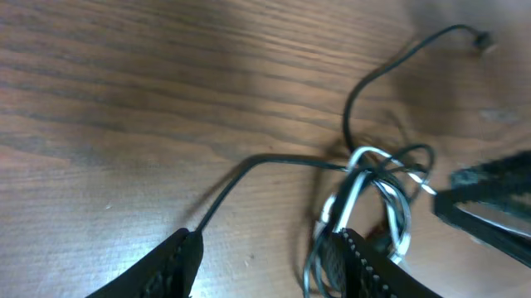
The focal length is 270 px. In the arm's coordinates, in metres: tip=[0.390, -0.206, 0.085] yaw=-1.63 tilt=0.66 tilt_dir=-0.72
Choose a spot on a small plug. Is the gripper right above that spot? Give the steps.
Small plug: pixel (485, 45)
Where the gripper would land: (204, 205)
Error right in the image: about 0.325 m
Error up in the image: about 0.172 m
Image right, in the arm's axes = (cos(yaw), sin(yaw)) = (cos(-1.63), sin(-1.63)) = (-0.059, -0.998)
Image up, in the arm's axes = (-sin(yaw), cos(yaw)) = (0.998, -0.059)
Move = error right * image right + error up * image up = 0.325 * (-0.059, -0.998) + 0.172 * (0.998, -0.059) = (0.152, -0.334) m
Goal = tip + move = (0.390, -0.206) + (0.152, -0.334) = (0.542, -0.540) m
Length of the move = sqrt(0.152^2 + (-0.334)^2) = 0.367 m
Lined up (within 0.02 m)? 0.367 >= 0.02, so no
